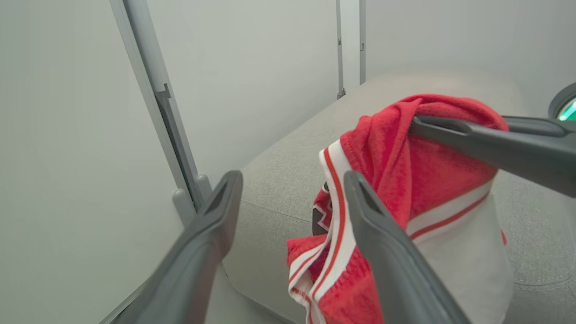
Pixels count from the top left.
Query: How far into the scene is the garment at column 425, row 184, counting from the camera in cm? Format: JSON
Result: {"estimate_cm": 13.6}
